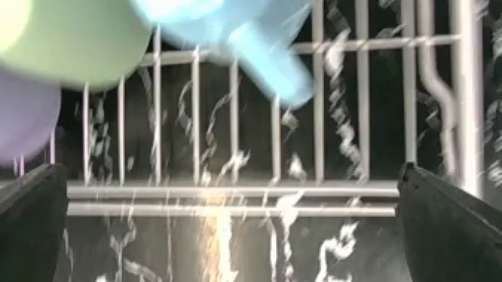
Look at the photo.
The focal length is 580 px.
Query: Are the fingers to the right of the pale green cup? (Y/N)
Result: Y
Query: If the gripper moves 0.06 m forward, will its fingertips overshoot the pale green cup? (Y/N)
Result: N
